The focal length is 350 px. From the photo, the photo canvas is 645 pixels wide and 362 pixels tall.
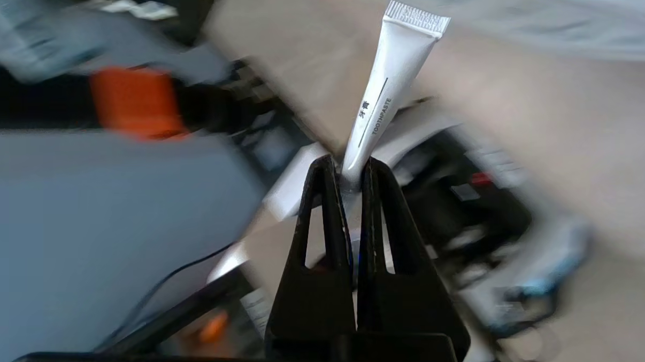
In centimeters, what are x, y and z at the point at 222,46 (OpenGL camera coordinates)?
(-47.6, 63.9, -161.9)

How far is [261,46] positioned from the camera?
4.770 ft

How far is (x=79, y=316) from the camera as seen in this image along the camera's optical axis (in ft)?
3.279

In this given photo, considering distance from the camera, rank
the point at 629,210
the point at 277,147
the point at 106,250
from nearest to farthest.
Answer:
1. the point at 629,210
2. the point at 277,147
3. the point at 106,250

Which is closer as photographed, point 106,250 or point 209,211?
point 106,250

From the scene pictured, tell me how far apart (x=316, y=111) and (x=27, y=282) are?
3.313ft

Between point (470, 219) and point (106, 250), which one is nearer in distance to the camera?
point (470, 219)

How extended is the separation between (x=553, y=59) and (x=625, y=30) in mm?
32

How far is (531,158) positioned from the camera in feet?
0.722

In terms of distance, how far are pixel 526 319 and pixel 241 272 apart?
2.361 ft

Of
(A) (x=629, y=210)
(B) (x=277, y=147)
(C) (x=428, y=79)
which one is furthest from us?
(B) (x=277, y=147)

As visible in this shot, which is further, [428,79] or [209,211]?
[209,211]

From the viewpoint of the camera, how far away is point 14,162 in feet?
2.505

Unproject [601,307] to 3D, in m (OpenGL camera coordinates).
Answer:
(0.692, -0.314, -0.860)

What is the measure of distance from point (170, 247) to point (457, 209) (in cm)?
87.7

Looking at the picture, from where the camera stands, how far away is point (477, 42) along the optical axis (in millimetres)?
222

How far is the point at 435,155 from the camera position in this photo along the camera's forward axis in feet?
2.677

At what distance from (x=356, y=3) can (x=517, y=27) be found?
0.406 feet

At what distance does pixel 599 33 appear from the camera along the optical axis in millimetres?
184

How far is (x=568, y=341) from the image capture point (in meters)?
0.913

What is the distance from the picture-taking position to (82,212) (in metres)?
0.872

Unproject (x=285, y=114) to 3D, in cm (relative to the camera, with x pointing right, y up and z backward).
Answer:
(-6.0, 10.8, -55.8)
